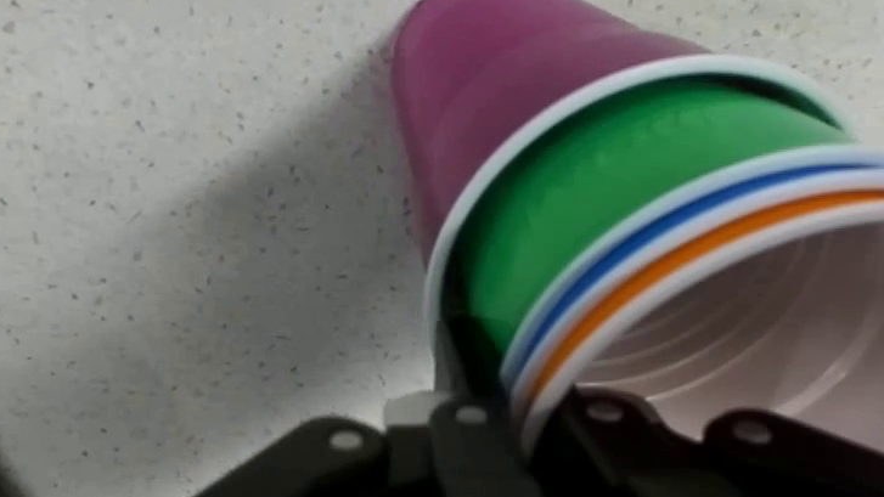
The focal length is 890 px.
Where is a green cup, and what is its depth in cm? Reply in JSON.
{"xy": [668, 131], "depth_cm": 14.8}
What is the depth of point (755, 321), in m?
0.197
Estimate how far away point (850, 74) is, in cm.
28.5
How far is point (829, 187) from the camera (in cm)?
12.9
